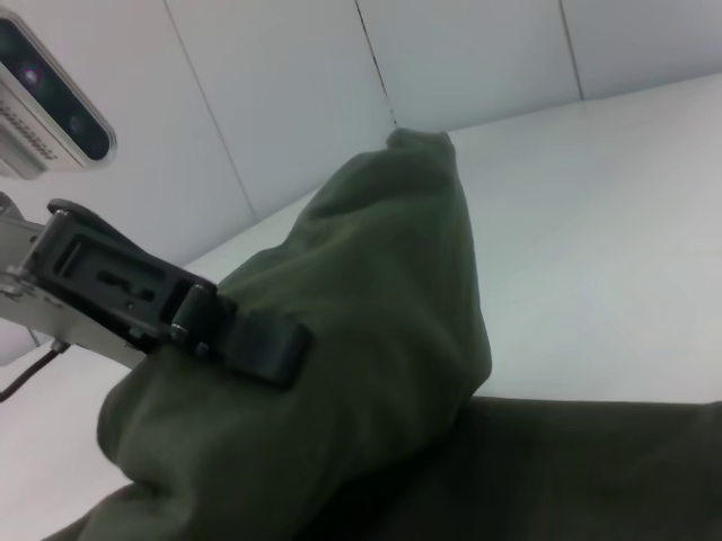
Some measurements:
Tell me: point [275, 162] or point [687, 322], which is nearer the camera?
Point [687, 322]

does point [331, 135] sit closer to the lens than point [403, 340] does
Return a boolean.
False

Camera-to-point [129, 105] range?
Roughly 97.3 cm

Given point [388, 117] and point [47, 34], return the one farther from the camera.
Point [388, 117]

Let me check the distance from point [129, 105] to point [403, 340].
Roughly 81.6 cm

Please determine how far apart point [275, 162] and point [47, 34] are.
Roughly 39.2 cm

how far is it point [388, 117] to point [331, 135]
Roughly 15.6 cm

